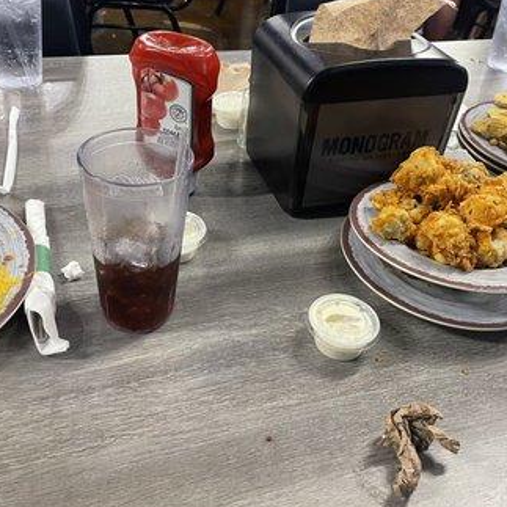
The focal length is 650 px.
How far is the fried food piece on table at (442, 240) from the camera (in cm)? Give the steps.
Opposite edges: (414, 240), (474, 240)
Physical size: about 7.1 cm
Size in the image = 474 - 414 = 60 px
Depth = focal length * physical size / size in the image = 650 * 7.1 / 60 = 76.9 cm
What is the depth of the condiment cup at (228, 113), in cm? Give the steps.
Opposite edges: (230, 91), (230, 130)
Physical size: about 7.2 cm
Size in the image = 130 - 91 = 39 px
Depth = focal length * physical size / size in the image = 650 * 7.2 / 39 = 120.0 cm
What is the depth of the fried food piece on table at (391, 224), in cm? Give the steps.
Opposite edges: (370, 224), (416, 224)
Physical size: about 5.6 cm
Size in the image = 416 - 370 = 46 px
Depth = focal length * physical size / size in the image = 650 * 5.6 / 46 = 79.1 cm
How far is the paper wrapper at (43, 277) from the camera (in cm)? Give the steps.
Opposite edges: (25, 203), (51, 356)
Physical size: about 16.9 cm
Size in the image = sqrt((51 - 25)^2 + (356 - 203)^2) = 155 px
Depth = focal length * physical size / size in the image = 650 * 16.9 / 155 = 70.9 cm
